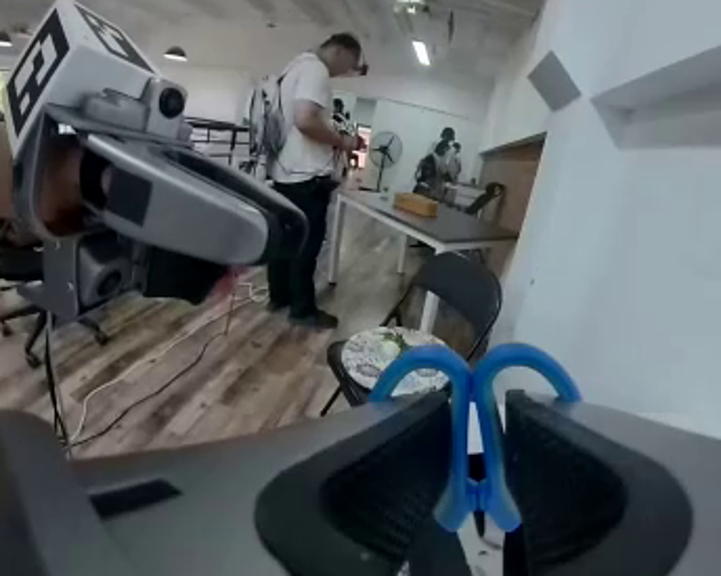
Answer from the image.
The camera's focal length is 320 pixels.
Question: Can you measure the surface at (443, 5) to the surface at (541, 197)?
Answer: Approximately 2.85 meters.

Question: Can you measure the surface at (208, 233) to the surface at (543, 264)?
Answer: Approximately 1.16 meters.

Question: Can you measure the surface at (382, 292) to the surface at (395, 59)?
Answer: Approximately 3.96 meters.

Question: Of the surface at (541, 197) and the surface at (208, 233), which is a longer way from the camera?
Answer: The surface at (541, 197).

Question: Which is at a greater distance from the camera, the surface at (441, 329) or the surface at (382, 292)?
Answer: The surface at (382, 292).

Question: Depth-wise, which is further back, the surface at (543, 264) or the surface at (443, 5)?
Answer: The surface at (443, 5).

